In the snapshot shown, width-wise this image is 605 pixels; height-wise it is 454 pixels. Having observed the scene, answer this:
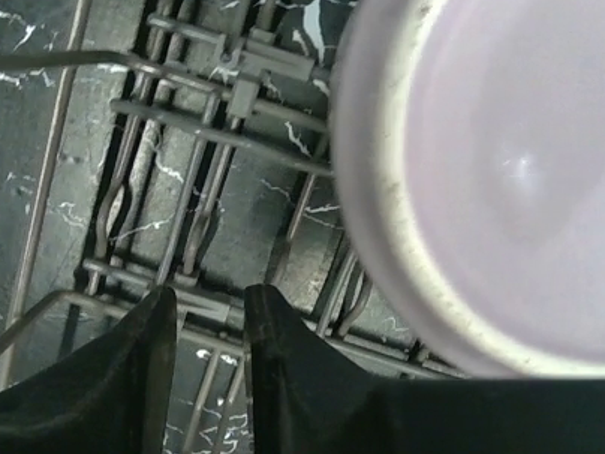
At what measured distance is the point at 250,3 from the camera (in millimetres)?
180

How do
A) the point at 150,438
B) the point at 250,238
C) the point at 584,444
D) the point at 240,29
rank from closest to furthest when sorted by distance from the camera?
the point at 584,444 < the point at 150,438 < the point at 240,29 < the point at 250,238

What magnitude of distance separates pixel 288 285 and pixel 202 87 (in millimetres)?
73

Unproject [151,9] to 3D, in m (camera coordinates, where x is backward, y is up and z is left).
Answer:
(-0.182, 0.069, 0.048)

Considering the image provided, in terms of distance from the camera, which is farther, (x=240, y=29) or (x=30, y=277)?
(x=30, y=277)

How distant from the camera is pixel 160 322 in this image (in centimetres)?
12.6

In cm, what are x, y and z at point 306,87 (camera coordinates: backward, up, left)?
(-18.8, 4.4, -0.1)

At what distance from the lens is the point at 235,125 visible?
19.1cm

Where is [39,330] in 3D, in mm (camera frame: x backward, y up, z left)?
(-214, -39, 100)

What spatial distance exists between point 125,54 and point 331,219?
8.7 centimetres

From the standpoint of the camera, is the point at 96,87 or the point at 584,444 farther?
the point at 96,87

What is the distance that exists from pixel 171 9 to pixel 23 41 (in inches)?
2.02

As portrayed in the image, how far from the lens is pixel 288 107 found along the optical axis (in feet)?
0.622

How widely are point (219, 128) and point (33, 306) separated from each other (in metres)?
0.098

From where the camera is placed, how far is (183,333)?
0.696 ft

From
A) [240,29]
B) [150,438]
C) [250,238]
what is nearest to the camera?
[150,438]

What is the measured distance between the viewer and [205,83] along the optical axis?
187 mm

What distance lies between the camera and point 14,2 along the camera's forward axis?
0.182 meters

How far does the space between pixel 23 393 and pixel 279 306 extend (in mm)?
59

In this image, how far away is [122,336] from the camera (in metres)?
0.103

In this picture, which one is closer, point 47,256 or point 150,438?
point 150,438

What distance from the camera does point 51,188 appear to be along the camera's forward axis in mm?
198
